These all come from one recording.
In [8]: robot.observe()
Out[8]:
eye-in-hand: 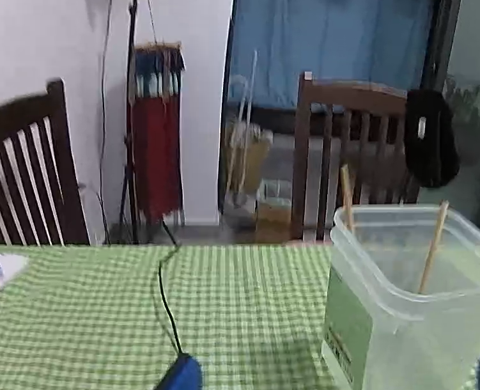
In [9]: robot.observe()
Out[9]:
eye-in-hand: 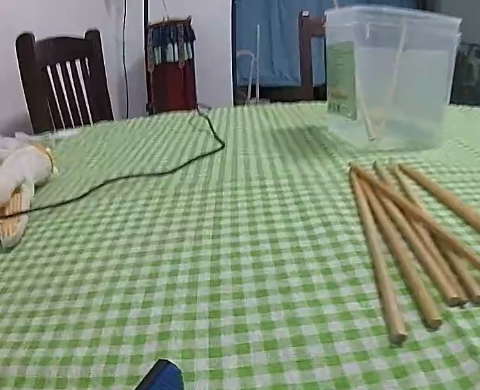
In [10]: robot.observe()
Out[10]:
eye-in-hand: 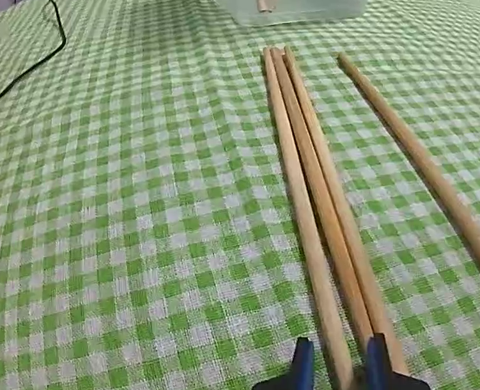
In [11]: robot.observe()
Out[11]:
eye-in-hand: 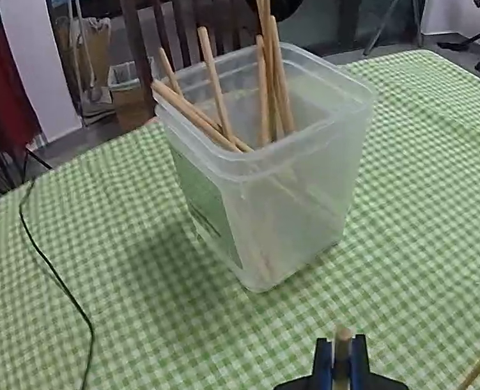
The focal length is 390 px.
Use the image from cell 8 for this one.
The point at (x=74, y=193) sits 3.2 feet from the camera.
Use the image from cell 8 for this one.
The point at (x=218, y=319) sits 1.6 feet from the camera.
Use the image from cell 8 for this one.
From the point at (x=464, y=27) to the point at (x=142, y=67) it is 5.5 feet.
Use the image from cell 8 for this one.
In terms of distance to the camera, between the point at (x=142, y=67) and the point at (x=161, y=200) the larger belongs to the point at (x=161, y=200).
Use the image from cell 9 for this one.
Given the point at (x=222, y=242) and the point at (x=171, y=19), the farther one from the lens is the point at (x=171, y=19).
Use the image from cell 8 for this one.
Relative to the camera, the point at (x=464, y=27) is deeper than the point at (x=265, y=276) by 4.0 feet.
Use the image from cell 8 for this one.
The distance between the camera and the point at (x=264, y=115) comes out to 10.0 feet.
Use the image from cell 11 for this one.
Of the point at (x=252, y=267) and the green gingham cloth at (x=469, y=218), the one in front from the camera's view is the point at (x=252, y=267).
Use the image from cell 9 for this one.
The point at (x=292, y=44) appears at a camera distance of 10.2 feet.
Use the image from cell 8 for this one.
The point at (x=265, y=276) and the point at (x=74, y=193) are 2.1 feet apart.
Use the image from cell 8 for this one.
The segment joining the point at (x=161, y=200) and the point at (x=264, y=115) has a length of 5.1 feet.
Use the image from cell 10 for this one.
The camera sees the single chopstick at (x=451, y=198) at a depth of 0.5 feet.
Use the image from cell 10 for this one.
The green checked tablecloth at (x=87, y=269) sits 0.5 feet from the camera.
